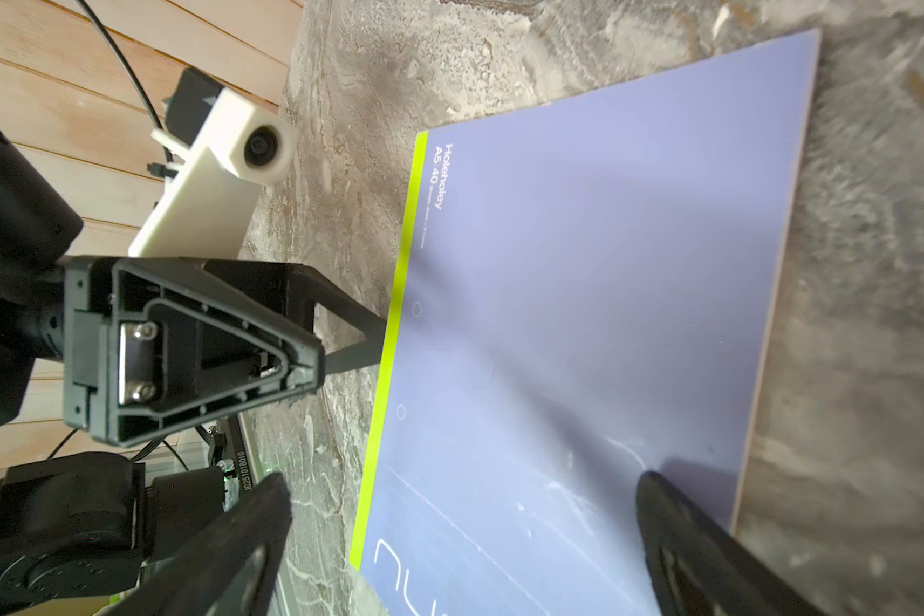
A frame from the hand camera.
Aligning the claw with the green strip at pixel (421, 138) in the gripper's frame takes one inch left and three inches up.
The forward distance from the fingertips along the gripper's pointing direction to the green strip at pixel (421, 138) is six inches.
